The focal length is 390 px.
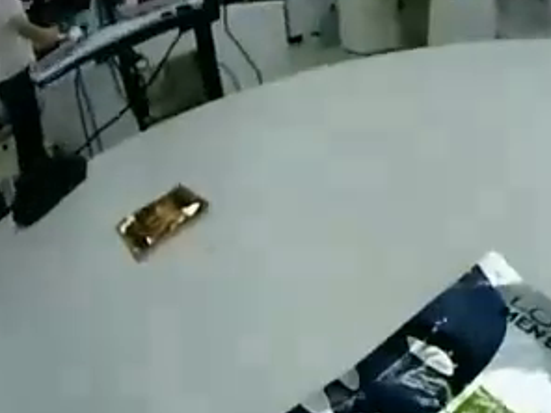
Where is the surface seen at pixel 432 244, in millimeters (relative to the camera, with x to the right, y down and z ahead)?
(84, 20, 200)

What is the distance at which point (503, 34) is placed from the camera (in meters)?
1.536

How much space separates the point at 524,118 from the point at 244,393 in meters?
0.349

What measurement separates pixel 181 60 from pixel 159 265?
66.14 inches

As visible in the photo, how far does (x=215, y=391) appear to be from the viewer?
0.156 m

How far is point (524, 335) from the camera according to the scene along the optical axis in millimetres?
135

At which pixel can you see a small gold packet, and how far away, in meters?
[159,216], 0.283 meters

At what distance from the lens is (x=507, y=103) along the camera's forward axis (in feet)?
1.186

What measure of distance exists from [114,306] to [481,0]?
8.266 ft

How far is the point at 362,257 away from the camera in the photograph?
202mm

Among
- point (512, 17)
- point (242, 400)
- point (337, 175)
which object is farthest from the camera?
point (512, 17)

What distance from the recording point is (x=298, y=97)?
0.441 meters

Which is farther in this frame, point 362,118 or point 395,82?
point 395,82

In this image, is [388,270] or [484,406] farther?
[388,270]

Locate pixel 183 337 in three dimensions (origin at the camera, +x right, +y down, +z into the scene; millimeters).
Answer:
(-48, 61, 186)

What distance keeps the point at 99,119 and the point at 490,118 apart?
5.160 ft

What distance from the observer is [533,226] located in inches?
7.73

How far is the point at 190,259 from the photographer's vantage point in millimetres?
235
